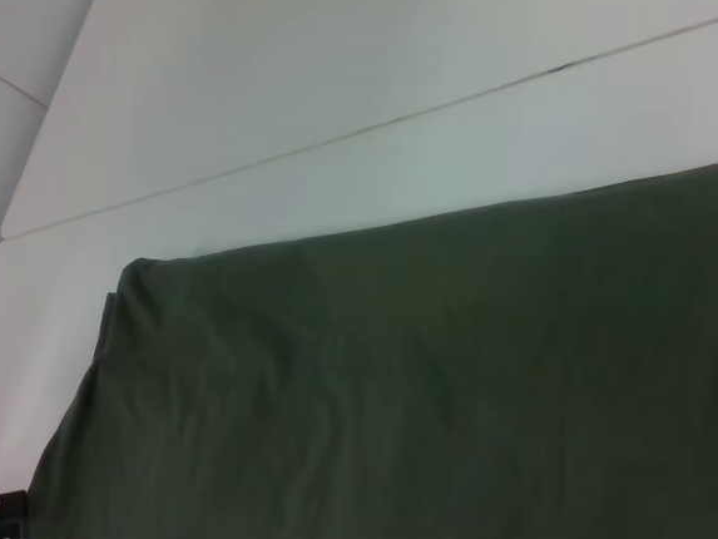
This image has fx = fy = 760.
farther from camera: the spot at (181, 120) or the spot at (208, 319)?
the spot at (181, 120)
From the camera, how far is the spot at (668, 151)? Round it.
about 34 centimetres
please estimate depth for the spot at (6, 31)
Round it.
about 96 centimetres
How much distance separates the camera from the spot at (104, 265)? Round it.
about 68 centimetres
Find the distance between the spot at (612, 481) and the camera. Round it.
about 29 centimetres
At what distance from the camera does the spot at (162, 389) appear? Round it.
about 51 centimetres
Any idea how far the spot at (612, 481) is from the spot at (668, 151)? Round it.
about 15 centimetres
